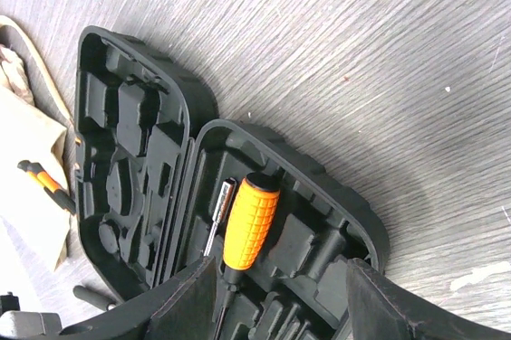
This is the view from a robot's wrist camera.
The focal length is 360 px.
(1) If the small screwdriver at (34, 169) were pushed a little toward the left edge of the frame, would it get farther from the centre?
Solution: Yes
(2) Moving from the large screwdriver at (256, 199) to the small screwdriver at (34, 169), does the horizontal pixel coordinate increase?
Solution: No
